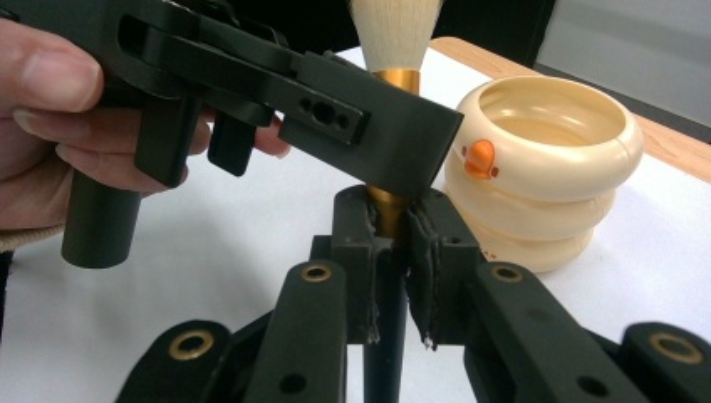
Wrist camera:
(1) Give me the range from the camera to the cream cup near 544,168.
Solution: 17.9 cm
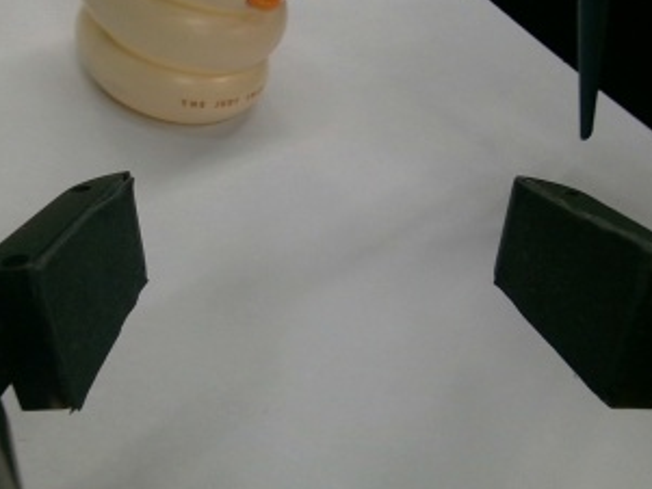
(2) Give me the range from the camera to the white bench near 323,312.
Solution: 21.1 cm
